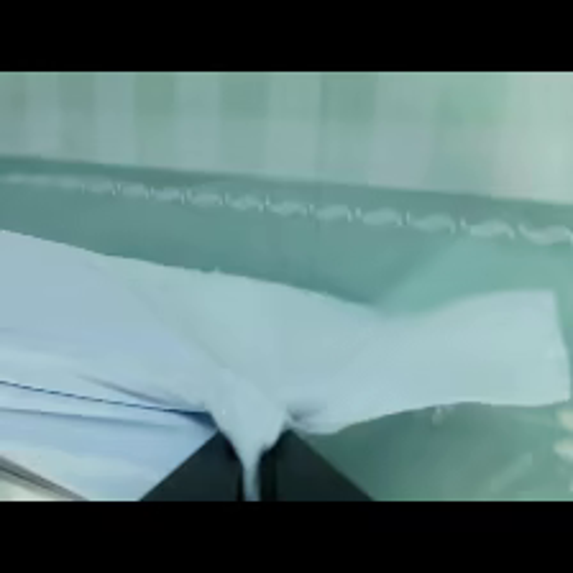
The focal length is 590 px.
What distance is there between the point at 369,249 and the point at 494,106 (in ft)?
0.374

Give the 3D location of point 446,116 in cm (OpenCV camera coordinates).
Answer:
(12.2, -12.5, 36.3)

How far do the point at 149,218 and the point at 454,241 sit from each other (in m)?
0.233

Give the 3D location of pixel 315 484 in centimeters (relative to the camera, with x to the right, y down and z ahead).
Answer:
(1.6, 3.9, 13.9)

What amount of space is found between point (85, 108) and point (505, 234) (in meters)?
0.326

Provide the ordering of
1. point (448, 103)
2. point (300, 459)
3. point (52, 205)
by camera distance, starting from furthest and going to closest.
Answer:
point (52, 205), point (448, 103), point (300, 459)

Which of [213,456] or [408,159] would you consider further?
[408,159]

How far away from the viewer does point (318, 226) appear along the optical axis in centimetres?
41.5

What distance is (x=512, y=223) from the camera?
363 millimetres

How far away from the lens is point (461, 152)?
0.364 meters

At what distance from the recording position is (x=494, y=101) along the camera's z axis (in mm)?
351

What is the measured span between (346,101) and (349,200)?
0.064 meters

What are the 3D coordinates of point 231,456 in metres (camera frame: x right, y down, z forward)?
(-0.005, 0.037, 0.157)

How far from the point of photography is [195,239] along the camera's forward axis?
0.458 metres

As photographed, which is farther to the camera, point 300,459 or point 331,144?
point 331,144

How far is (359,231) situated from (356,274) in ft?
0.099

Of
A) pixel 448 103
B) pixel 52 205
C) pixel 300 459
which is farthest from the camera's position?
pixel 52 205

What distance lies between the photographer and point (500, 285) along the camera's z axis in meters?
0.370

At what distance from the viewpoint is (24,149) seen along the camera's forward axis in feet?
1.641

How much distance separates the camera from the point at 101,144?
0.469m

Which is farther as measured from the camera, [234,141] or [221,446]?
[234,141]

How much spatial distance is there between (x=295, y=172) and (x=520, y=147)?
14.3 centimetres

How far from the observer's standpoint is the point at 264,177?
42.3cm
